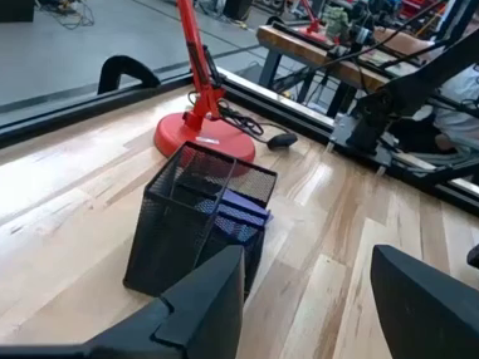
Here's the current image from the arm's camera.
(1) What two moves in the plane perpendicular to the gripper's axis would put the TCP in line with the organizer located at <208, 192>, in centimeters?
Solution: left by 7.6 centimeters, then down by 7.4 centimeters
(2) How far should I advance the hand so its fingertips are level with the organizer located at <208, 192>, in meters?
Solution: 0.266 meters
